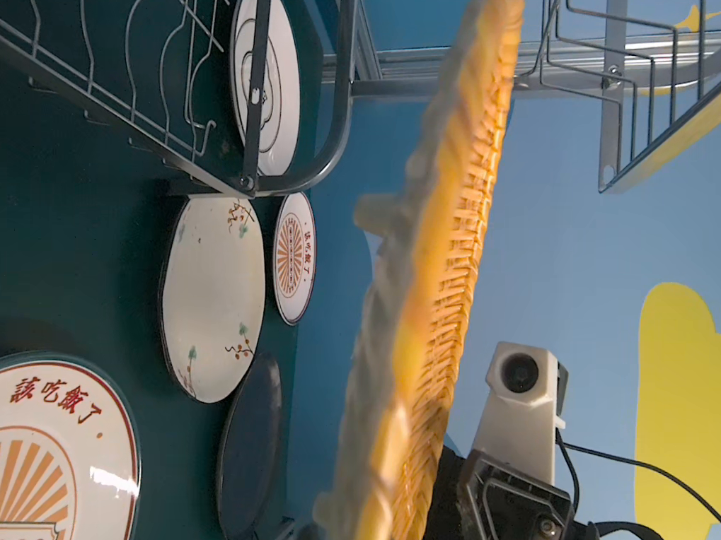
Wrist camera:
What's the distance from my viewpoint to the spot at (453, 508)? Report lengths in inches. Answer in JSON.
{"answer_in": 9.5}

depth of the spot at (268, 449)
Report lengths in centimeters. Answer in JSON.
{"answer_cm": 58.6}

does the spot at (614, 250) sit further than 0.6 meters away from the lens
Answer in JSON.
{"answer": true}

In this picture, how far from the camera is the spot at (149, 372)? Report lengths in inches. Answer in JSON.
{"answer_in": 14.2}

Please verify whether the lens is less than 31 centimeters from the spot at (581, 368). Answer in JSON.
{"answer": false}

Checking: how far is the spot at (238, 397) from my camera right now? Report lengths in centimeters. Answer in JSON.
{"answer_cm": 49.3}

